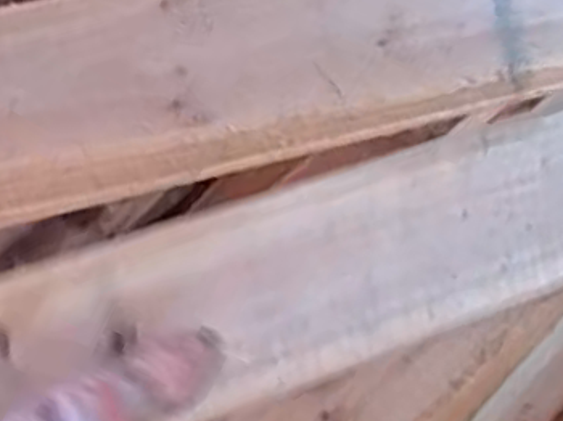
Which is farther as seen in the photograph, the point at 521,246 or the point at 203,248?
the point at 521,246

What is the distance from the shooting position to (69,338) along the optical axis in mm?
360

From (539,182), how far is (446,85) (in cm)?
6.6

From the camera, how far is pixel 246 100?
1.259 feet

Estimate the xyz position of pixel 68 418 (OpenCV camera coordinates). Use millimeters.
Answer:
(-76, 75, 332)

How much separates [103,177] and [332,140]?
0.10m

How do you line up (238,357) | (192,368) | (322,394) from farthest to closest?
1. (322,394)
2. (238,357)
3. (192,368)

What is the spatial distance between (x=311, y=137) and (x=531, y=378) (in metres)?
0.19

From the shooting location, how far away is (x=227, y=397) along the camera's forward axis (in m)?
0.39

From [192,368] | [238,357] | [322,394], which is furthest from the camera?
[322,394]

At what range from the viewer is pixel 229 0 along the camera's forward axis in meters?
0.38

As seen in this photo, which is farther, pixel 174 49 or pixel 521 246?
pixel 521 246

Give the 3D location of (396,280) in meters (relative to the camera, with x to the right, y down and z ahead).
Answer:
(0.050, 0.030, 0.413)

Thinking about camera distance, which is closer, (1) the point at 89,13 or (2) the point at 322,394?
(1) the point at 89,13

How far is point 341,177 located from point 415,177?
0.03 m

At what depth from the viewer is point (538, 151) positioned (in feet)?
1.40

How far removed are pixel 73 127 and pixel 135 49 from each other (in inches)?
1.60

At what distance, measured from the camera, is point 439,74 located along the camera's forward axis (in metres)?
0.41

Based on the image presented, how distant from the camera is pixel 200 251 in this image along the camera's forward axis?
0.38m

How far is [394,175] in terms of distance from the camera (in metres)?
0.40

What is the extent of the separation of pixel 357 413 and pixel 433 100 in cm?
14.9

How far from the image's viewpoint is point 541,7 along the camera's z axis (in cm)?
42.1

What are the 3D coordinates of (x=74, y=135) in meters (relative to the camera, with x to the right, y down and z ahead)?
(-0.082, -0.030, 0.364)
